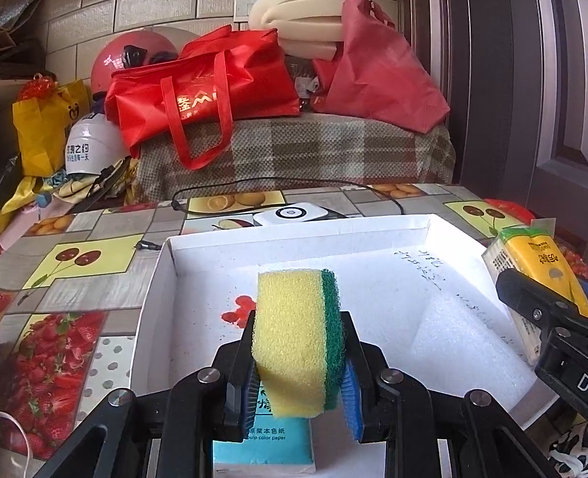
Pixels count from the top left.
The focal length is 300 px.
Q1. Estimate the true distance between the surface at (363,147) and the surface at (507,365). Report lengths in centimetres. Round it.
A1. 51 centimetres.

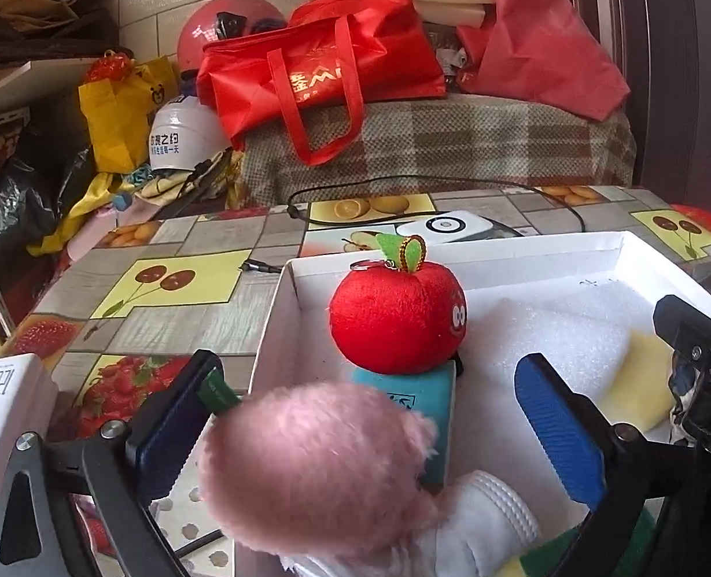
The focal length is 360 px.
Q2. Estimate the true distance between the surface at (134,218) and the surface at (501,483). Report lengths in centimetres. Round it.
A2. 69 centimetres.

